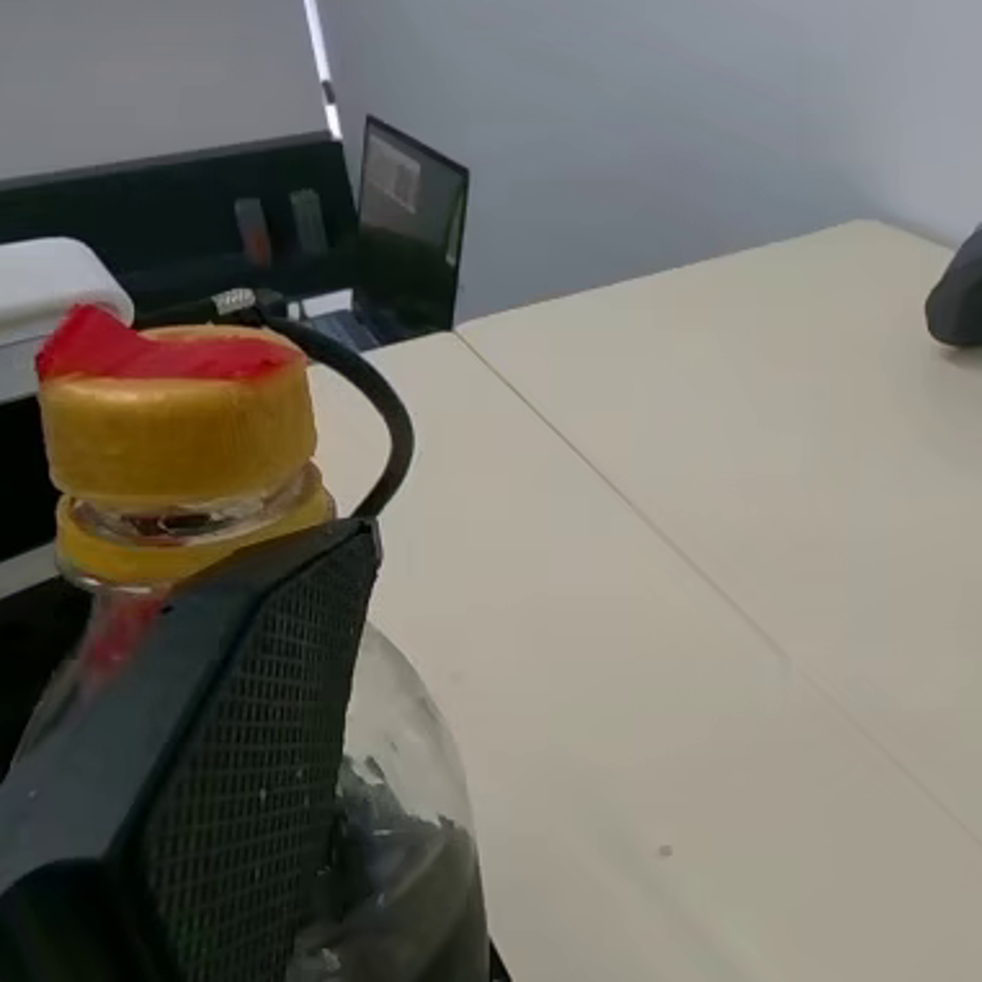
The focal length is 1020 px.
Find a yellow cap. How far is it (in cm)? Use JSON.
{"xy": [130, 442], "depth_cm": 10.1}
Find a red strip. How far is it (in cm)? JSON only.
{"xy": [91, 344], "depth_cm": 10.8}
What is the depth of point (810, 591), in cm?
43.8
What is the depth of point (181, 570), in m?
0.11
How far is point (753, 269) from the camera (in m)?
0.76
